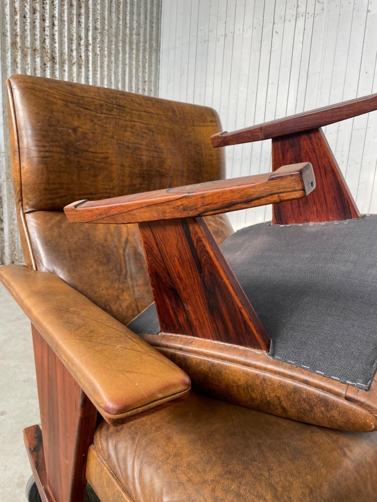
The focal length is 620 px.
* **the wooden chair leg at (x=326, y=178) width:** 0.18 metres.
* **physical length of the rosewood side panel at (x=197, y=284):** 0.29 metres.
